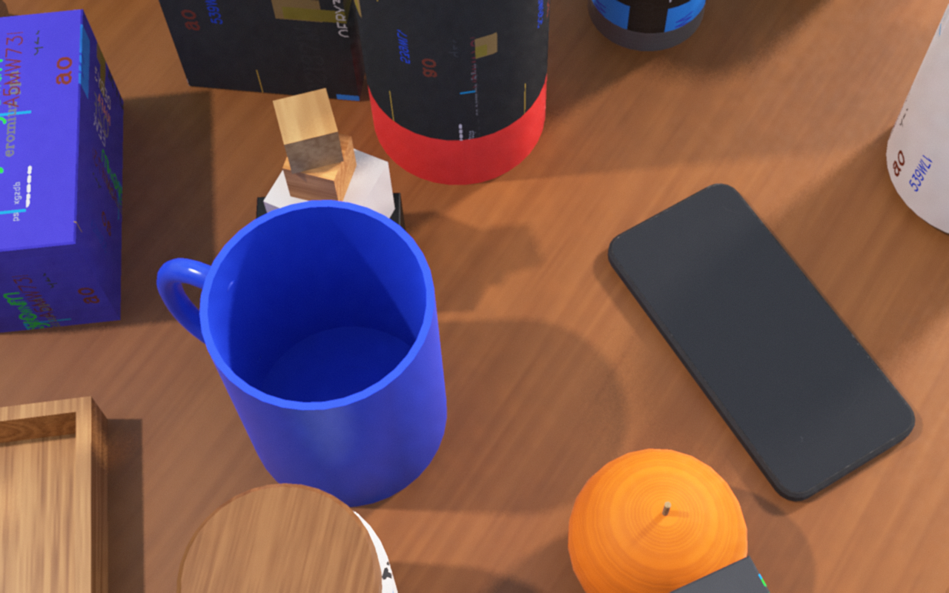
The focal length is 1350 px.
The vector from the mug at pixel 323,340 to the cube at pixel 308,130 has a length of 124 mm.
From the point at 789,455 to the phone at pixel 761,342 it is 55 mm.
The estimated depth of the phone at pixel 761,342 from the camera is 619 mm.
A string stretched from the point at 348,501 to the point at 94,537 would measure 108 mm.
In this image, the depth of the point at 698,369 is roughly 614 mm.
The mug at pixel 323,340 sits 630 mm from the camera.
